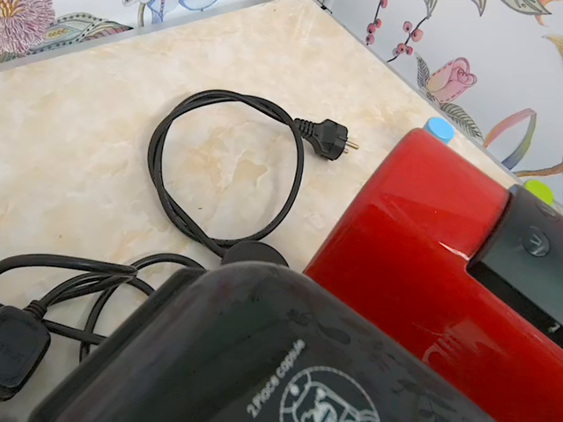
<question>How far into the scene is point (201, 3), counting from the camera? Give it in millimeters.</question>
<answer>603 mm.</answer>
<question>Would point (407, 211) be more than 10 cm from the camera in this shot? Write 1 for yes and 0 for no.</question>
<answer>1</answer>
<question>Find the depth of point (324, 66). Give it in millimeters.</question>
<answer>592 mm.</answer>
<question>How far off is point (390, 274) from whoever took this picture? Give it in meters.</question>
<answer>0.227 m.</answer>
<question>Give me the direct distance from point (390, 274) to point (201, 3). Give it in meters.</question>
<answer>0.500 m.</answer>
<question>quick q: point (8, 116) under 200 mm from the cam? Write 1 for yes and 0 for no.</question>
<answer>0</answer>
